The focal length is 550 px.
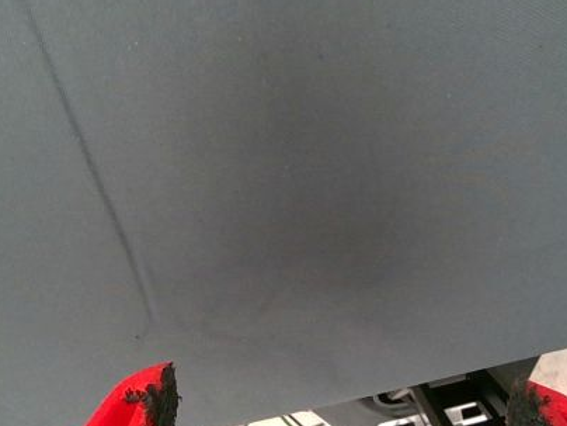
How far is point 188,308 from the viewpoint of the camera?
247 mm

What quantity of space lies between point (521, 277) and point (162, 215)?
0.168m

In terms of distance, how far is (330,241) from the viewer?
240 millimetres

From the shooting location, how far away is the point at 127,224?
229 millimetres

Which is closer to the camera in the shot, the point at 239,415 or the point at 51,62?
the point at 51,62

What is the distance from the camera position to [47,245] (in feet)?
0.753

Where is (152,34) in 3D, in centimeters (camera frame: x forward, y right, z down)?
(20.4, -4.7, -6.4)

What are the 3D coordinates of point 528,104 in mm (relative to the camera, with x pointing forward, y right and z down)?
(225, 100, -44)

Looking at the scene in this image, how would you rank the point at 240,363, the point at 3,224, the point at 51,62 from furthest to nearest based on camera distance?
the point at 240,363
the point at 3,224
the point at 51,62

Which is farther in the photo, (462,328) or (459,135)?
(462,328)

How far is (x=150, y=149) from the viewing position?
21.9 centimetres

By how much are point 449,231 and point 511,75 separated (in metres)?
0.069

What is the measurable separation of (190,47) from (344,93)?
0.060 m

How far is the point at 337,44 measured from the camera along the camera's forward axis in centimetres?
21.0

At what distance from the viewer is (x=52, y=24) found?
0.199m

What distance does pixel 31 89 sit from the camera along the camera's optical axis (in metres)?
0.207

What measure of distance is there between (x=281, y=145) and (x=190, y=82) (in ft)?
0.139

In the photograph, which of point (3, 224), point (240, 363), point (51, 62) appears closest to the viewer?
point (51, 62)

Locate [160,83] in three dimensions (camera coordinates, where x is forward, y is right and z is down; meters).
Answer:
(0.210, -0.046, -0.048)

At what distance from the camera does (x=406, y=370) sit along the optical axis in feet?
0.885

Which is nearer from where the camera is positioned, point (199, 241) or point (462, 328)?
point (199, 241)

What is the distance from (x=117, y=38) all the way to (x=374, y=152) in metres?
0.107

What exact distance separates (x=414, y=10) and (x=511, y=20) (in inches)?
1.51
